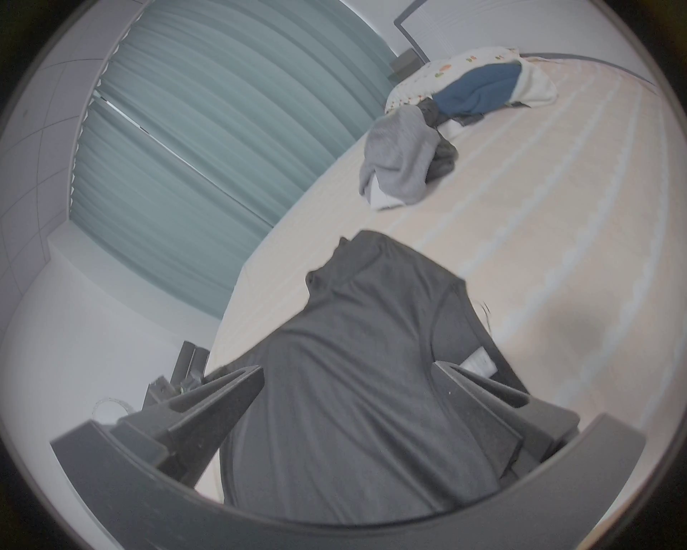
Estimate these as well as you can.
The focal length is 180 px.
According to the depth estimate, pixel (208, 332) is 81.0 inches from the camera.
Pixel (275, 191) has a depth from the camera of 56.5 inches.
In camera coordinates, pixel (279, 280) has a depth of 23.7 inches.
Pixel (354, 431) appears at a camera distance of 6.6 inches.
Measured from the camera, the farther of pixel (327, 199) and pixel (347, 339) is pixel (327, 199).
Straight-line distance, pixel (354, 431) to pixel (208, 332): 105.1 inches.
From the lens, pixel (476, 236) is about 7.6 inches away.
